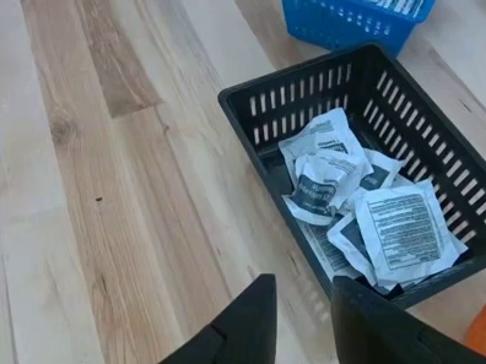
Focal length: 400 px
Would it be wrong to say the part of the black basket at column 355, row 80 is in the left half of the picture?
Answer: Yes
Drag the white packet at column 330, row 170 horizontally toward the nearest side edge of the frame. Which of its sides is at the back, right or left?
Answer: Left
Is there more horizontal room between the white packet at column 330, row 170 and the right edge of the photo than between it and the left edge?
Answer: No
